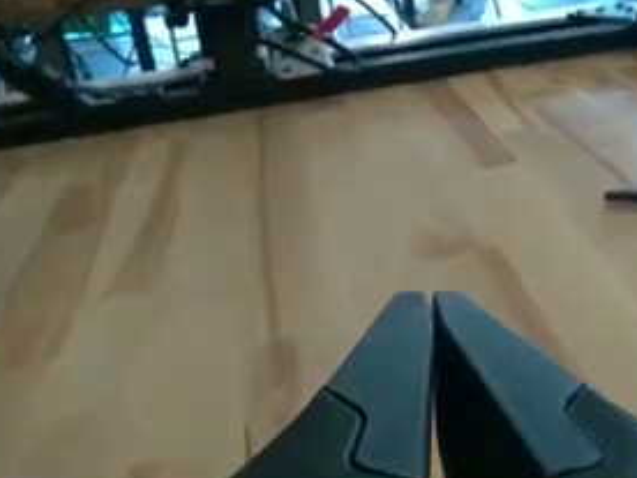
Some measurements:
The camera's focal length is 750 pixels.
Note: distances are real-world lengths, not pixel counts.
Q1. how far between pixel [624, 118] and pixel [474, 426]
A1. 0.480 m

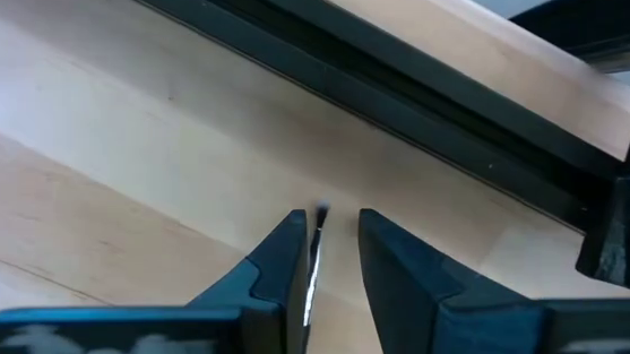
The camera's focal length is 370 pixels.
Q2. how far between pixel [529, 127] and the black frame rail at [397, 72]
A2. 0.038 m

